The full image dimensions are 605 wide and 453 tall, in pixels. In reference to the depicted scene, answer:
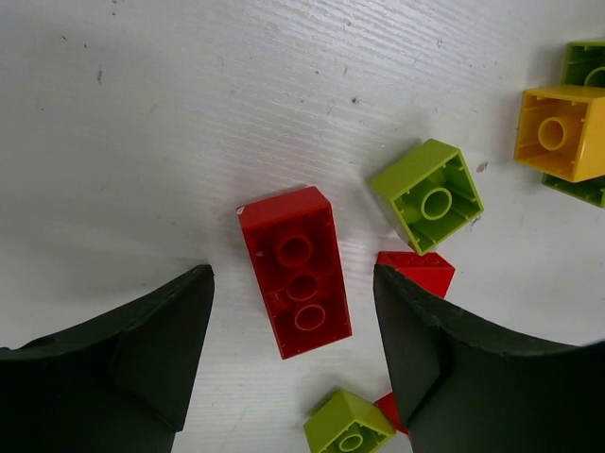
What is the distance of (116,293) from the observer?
144 mm

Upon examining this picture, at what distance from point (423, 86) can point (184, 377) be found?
0.439 ft

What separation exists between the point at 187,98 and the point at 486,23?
11.3 centimetres

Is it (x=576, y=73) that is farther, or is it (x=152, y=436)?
(x=576, y=73)

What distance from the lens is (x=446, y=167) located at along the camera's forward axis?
0.14m

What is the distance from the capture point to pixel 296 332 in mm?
150

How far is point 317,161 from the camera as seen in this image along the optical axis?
0.14m

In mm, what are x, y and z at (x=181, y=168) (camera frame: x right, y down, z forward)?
(-44, -22, 130)

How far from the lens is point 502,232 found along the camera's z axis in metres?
0.19

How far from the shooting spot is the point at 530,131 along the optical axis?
0.16 m

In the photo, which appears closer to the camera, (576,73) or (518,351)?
(518,351)

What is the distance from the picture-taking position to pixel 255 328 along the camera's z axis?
17.0cm

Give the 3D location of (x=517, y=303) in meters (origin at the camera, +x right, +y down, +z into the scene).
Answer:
(0.125, 0.042, 0.216)

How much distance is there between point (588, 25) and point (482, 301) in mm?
136

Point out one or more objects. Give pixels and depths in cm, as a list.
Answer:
- long red lego (296, 284): 14.3 cm
- lime lego (428, 196): 14.6 cm
- yellow lego (564, 133): 14.2 cm

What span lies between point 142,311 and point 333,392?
142 millimetres

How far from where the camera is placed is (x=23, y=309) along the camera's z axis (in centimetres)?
13.6

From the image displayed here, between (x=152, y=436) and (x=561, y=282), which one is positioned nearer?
(x=152, y=436)
